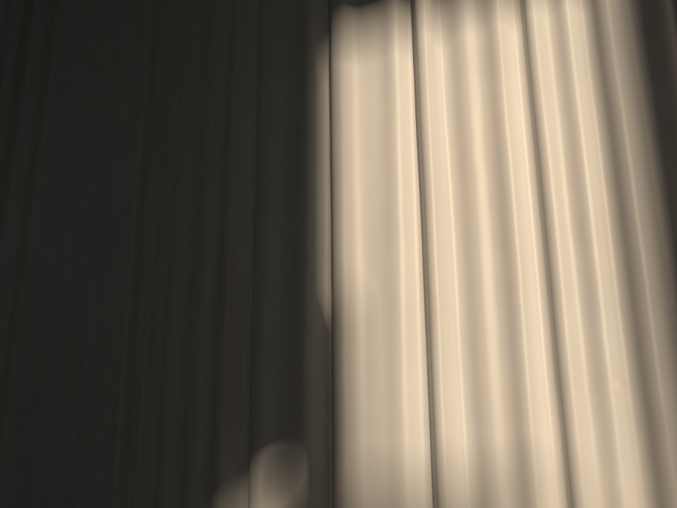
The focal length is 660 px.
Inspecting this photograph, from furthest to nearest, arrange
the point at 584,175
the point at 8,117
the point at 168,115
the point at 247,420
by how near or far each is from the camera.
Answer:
the point at 8,117
the point at 168,115
the point at 247,420
the point at 584,175

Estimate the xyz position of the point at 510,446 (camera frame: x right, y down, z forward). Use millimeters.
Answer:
(883, 981, 3271)

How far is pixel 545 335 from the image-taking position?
3.47 m

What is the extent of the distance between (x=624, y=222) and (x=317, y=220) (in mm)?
1774

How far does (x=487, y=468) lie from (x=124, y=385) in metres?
2.43

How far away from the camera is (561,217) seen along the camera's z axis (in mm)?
3579

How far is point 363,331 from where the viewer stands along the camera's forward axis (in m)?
3.81

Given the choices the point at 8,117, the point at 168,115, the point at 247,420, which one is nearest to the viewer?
the point at 247,420

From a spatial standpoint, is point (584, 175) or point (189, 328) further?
point (189, 328)

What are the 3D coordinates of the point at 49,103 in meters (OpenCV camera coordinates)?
(-2.39, -1.23, 5.60)

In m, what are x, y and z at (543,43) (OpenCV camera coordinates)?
(1.17, -1.19, 3.99)

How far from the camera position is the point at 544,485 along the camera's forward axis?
313cm

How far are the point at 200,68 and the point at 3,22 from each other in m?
2.40

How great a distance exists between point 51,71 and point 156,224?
2037mm

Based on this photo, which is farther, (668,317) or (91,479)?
(91,479)

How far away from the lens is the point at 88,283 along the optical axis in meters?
4.78

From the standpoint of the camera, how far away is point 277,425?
3.81 metres

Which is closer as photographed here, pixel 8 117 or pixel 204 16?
pixel 204 16

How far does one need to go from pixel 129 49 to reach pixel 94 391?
2.70m

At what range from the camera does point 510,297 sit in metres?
3.54

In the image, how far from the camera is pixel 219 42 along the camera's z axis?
5019 millimetres

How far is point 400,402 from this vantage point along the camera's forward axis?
3550 millimetres

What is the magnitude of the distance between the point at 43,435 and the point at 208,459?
1.40m
